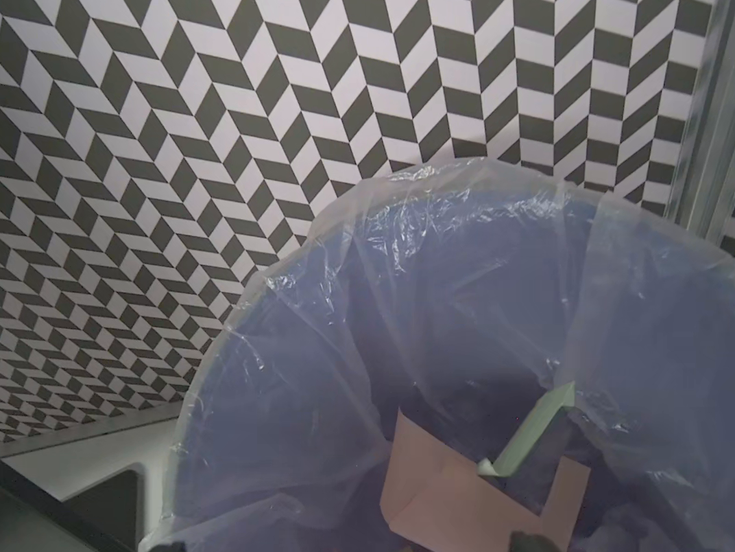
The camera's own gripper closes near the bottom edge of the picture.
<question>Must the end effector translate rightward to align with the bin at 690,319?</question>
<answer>yes</answer>
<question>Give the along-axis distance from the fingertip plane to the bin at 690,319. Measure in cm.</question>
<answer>9.7</answer>
